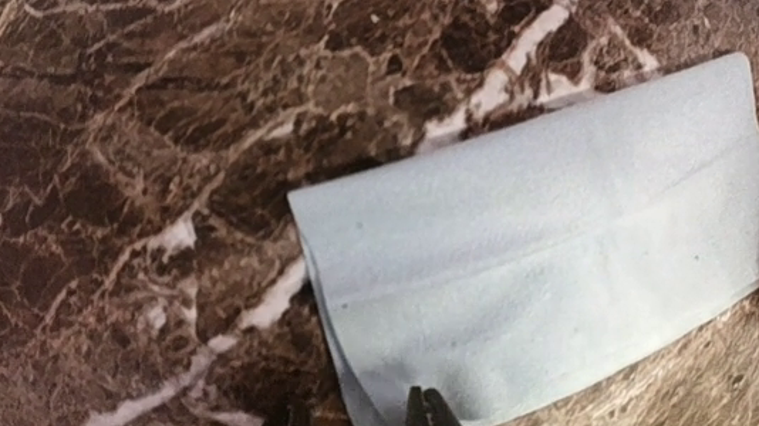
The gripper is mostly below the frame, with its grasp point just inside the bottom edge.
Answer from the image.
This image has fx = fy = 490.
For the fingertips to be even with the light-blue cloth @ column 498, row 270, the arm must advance 0.020 m.
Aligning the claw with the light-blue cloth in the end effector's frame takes 0.030 m to the right and 0.022 m up.
